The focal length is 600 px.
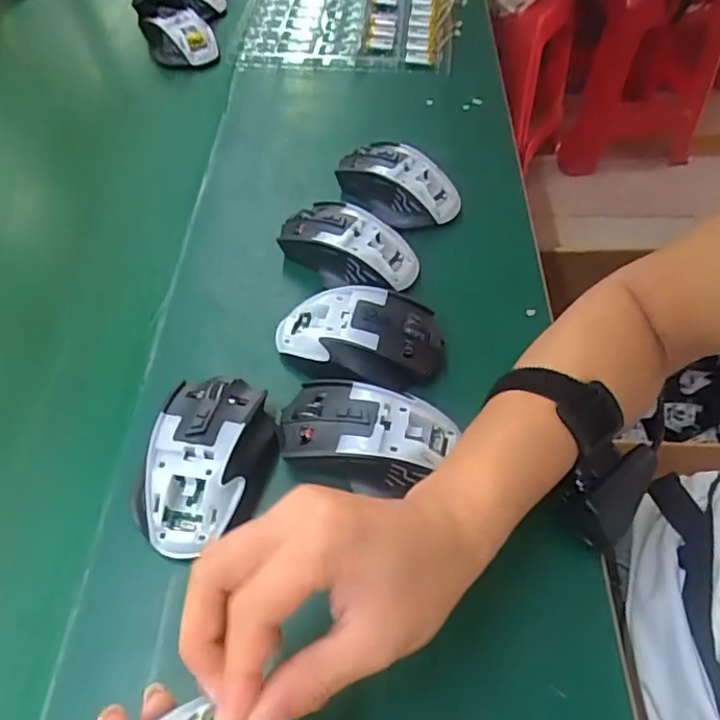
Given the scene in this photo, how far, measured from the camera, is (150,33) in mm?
729

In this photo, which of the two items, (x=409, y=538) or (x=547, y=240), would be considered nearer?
(x=409, y=538)

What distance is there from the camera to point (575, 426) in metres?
0.328

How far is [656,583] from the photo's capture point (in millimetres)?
409

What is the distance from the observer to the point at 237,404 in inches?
15.15

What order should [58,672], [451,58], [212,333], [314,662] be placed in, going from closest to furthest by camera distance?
[314,662] → [58,672] → [212,333] → [451,58]

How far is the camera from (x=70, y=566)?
1.155ft

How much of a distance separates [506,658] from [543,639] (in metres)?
0.023

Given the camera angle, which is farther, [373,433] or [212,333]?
[212,333]

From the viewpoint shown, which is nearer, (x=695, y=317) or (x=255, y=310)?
(x=695, y=317)

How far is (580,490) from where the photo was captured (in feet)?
1.119

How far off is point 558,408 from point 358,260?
0.630ft

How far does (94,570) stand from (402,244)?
31.5cm

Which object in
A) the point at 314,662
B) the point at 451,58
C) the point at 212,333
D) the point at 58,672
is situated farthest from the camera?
the point at 451,58

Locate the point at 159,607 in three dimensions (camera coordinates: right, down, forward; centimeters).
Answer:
(-11.3, 13.9, 33.5)

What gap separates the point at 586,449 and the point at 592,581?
0.074 metres

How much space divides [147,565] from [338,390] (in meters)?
0.151

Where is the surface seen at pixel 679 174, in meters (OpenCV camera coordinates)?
(0.967, -0.560, 1.807)

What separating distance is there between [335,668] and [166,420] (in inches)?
7.53

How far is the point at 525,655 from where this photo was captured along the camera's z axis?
0.318m

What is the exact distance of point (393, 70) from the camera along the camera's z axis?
0.665 metres

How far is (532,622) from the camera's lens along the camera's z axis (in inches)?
12.81

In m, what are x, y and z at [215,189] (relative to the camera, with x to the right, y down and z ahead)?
(-0.134, -0.158, 0.553)
